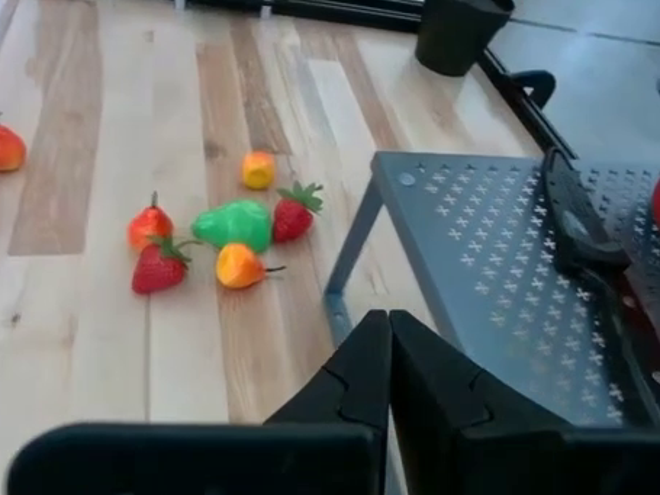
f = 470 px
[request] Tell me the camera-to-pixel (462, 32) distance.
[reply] ~58.6 centimeters
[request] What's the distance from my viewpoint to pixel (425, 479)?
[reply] ~7.3 centimeters
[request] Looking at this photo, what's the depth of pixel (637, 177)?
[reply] ~30.5 centimeters
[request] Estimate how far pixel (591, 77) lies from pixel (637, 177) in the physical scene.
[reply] ~326.5 centimeters
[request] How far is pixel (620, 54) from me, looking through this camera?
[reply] ~343.1 centimeters
